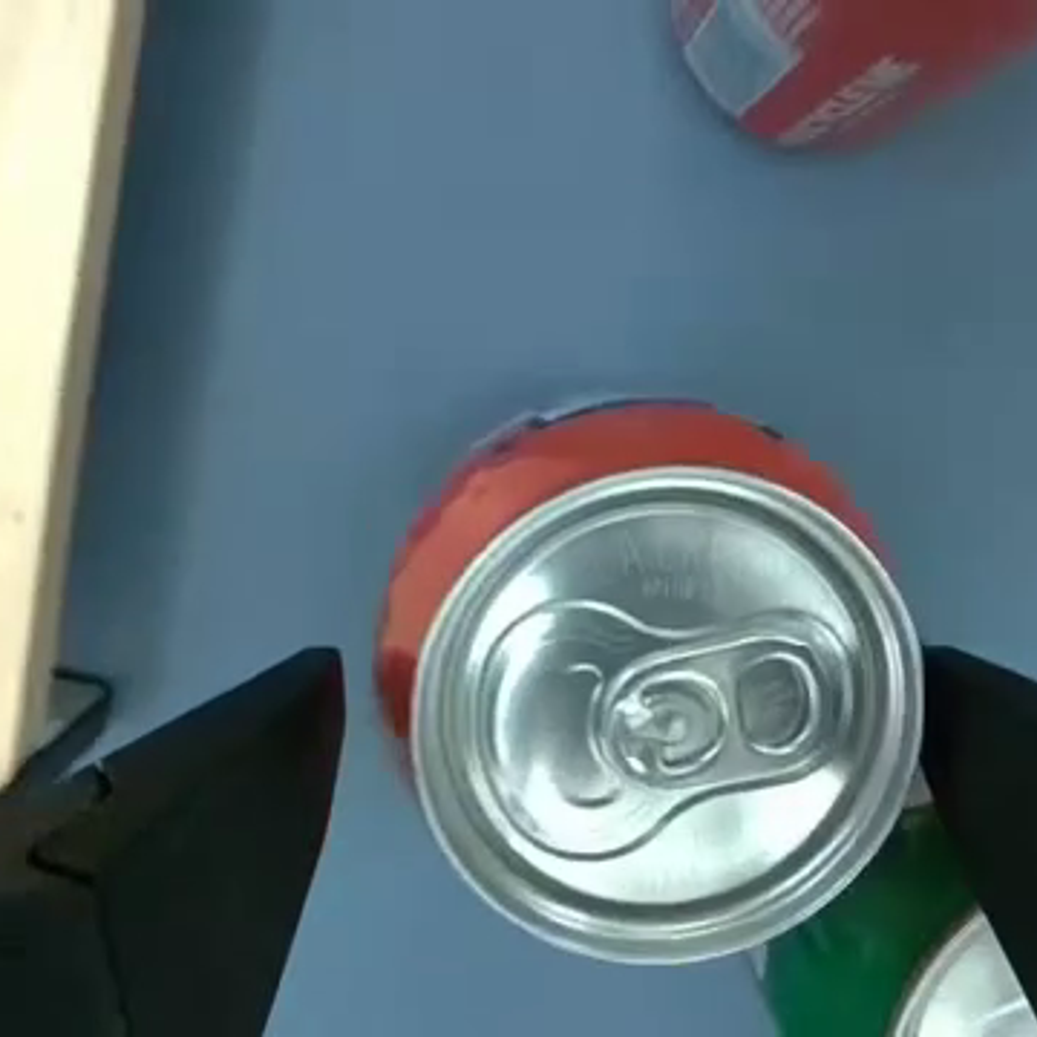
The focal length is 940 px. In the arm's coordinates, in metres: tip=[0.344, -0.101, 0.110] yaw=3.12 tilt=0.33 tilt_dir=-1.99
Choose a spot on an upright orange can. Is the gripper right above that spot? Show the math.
Upright orange can: at (655, 707)
Spot straight below the gripper: (627, 690)
Offset right in the picture ≈ 0.001 m
Offset up in the picture ≈ 0.000 m
Picture right, in the arm's axes = (cos(yaw), sin(yaw)) = (cos(3.12), sin(3.12)) = (-1.000, 0.022)
Picture up, in the arm's axes = (-sin(yaw), cos(yaw)) = (-0.022, -1.000)
Move = offset right × picture right + offset up × picture up = 0.001 × (-1.000, 0.022) + 0.000 × (-0.022, -1.000) = (-0.001, 0.000) m
Target = tip + move = (0.344, -0.101) + (-0.001, 0.000) = (0.343, -0.101) m
Length of the move = √((-0.001)² + 0.000²) = 0.001 m
Lined up (within 0.02 m)? 0.001 < 0.02, so yes
